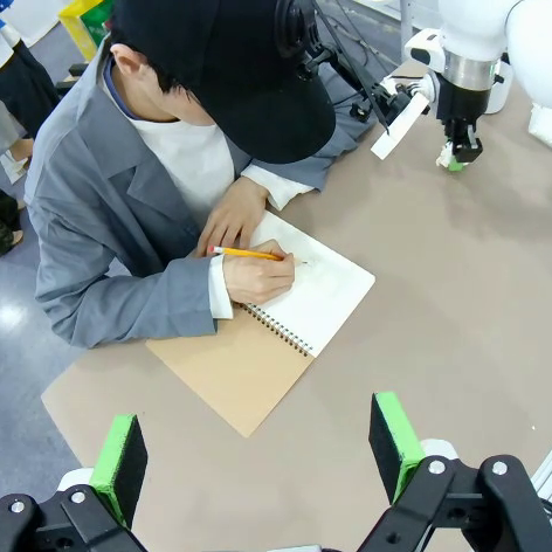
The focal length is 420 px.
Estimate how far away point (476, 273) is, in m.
0.526
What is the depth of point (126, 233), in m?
0.594
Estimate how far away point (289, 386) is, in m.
0.541
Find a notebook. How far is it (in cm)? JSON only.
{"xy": [241, 368], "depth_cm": 56.6}
